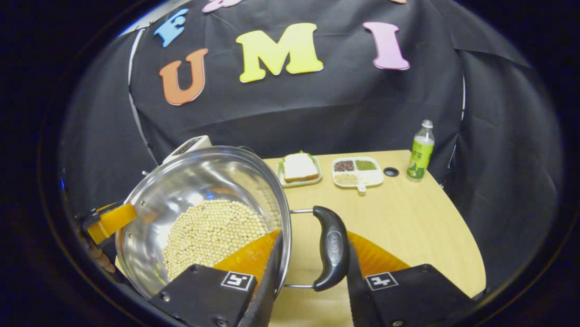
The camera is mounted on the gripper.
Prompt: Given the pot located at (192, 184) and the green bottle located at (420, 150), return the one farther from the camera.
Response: That would be the green bottle.

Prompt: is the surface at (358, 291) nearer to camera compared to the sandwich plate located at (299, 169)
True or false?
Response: True.

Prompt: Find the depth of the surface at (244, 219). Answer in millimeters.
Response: Close to 215 mm.

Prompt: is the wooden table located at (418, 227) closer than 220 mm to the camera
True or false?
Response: False.

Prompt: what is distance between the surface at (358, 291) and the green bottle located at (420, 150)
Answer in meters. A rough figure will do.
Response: Just about 0.47 m.

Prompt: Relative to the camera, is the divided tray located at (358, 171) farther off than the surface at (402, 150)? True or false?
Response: False.

